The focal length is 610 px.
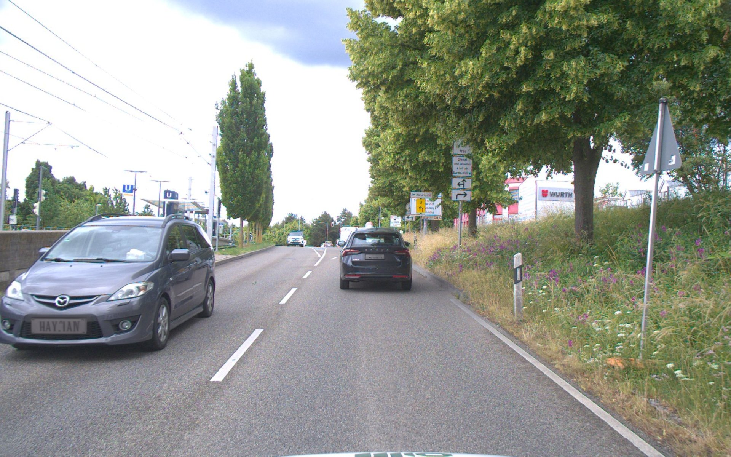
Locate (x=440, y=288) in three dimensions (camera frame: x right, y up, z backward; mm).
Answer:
(1747, -1523, -15516)

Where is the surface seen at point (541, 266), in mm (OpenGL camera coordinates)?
(3579, -842, -12977)

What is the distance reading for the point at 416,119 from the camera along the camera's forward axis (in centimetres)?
1528

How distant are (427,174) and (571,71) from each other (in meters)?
17.0

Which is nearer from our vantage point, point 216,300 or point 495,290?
point 216,300

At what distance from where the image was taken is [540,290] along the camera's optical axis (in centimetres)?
1093

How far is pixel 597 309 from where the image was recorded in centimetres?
849

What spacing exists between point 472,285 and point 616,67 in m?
5.09

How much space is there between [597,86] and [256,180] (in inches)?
1288

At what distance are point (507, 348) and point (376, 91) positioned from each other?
8078 mm

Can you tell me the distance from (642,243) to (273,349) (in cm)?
672

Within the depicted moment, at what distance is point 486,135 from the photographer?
13.0 meters

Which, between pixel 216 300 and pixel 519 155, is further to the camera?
pixel 519 155

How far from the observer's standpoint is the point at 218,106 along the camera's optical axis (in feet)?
139

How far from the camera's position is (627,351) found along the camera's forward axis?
20.6 feet

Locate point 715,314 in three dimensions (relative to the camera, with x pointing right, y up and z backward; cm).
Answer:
(333, -82, -594)

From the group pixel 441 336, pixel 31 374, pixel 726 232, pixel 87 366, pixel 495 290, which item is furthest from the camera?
pixel 495 290

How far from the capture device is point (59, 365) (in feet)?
22.0

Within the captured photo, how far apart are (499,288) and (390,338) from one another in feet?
15.1

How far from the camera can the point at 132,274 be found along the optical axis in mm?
7754

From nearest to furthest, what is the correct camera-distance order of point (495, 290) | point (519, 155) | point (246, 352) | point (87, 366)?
point (87, 366) → point (246, 352) → point (495, 290) → point (519, 155)

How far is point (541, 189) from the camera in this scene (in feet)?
246

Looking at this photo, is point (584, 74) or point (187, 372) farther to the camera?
point (584, 74)
